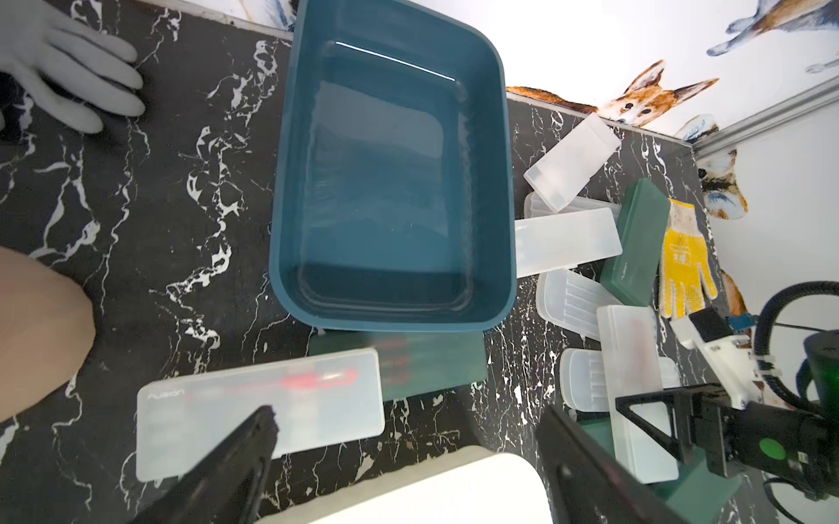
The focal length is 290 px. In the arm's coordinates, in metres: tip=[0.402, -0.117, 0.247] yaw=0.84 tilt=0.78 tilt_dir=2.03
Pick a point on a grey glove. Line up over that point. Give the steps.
Grey glove: pixel (68, 68)
Going straight down, the gripper lands at: (339, 366)
Offset right in the image ≈ -0.248 m
Offset up in the image ≈ 0.241 m
Image right, in the arm's axes = (cos(yaw), sin(yaw)) = (cos(0.84), sin(0.84)) = (0.667, 0.745)
Image up, in the arm's axes = (-sin(yaw), cos(yaw)) = (-0.745, 0.667)
Move = offset right × image right + offset up × image up = -0.248 × (0.667, 0.745) + 0.241 × (-0.745, 0.667) = (-0.345, -0.024) m
Goal = tip + move = (0.402, -0.117) + (-0.345, -0.024) = (0.057, -0.141) m
Distance to move = √((-0.345)² + (-0.024)²) = 0.346 m
Lined up before the move (within 0.02 m)? 0.346 ≥ 0.02, so no
